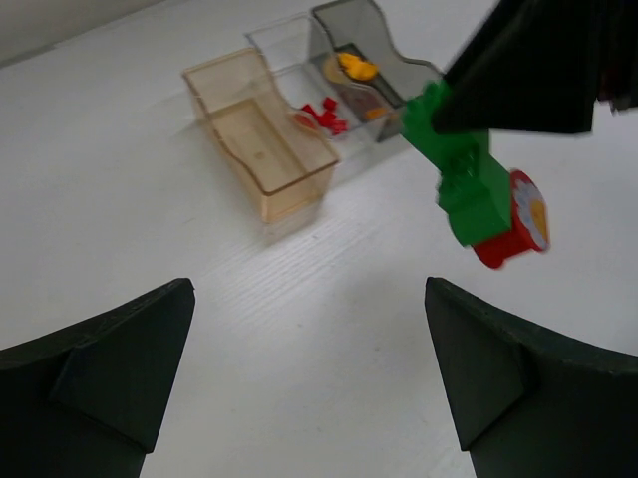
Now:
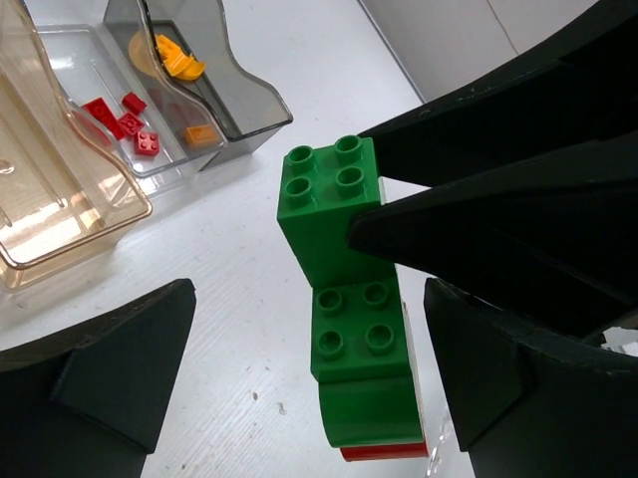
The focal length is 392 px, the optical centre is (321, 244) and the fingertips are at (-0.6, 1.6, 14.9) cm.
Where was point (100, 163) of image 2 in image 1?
[310, 144]
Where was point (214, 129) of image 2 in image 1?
[384, 105]
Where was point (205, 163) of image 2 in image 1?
[380, 131]
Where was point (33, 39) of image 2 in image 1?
[267, 74]
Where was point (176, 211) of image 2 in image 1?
[363, 172]
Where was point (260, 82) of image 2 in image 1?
[419, 62]
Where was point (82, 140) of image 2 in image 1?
[298, 128]
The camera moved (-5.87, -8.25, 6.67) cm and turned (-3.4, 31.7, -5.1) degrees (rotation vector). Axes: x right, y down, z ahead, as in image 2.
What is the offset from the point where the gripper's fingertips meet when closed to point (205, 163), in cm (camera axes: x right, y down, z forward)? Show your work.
Same point in image 1: (380, 131)
Lens distortion: small
Without the rotation = (380, 131) rotated by (3.4, -31.7, 5.1) degrees = (165, 92)
Disparity in y = 92 - 163 = -71 px
Pixels from centre = 92 - 244 = -152 px
Depth = (focal length × move down - pixels from centre × move ahead) / disparity = (392 × (-8.25) - (-152) × 6.67) / (-71) = (-3234 - (-1013.84)) / (-71) = -2220.16 / (-71) = 31.3 cm
Right of the camera = (x - centre x) × depth / focal length = (205 - 321) × 31.3 / 392 = -9.3 cm
Down from the camera = (y - centre y) × depth / focal length = (163 - 244) × 31.3 / 392 = -6.5 cm
From the fingertips = (right, down, depth) - fingertips = (-9.3, -6.5, 31.3) - (-0.6, 1.6, 14.9) = (-8.7, -8.1, 16.4) cm
Between the fingers? no
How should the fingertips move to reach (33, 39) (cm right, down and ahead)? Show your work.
Same point in image 1: (267, 74)
Lens distortion: small
Without the rotation = (267, 74) rotated by (3.4, -31.7, 5.1) degrees = (15, -24)
Disparity in y = -24 - 39 = -63 px
Pixels from centre = -24 - 244 = -268 px
Depth = (focal length × move down - pixels from centre × move ahead) / disparity = (392 × (-8.25) - (-268) × 6.67) / (-63) = (-3234 - (-1787.56)) / (-63) = -1446.44 / (-63) = 23.0 cm
Right of the camera ≈ -17.2 cm
Down from the camera ≈ -12.3 cm
From the fingertips = (right, down, depth) - fingertips = (-17.2, -12.3, 23.0) - (-0.6, 1.6, 14.9) = (-16.6, -13.9, 8.1) cm
Between the fingers? no
